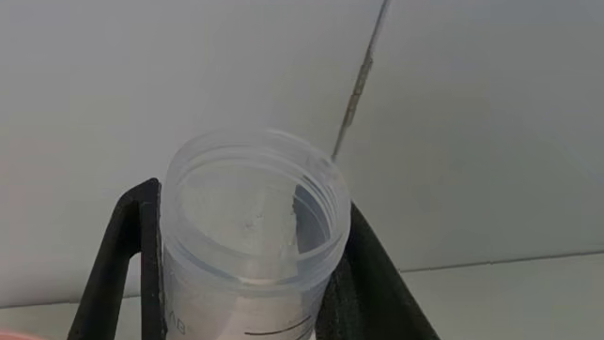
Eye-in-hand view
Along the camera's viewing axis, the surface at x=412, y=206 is 43.6 cm out.
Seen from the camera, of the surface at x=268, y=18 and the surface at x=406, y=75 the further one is the surface at x=406, y=75.
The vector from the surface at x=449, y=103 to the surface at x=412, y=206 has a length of 8.8 cm.
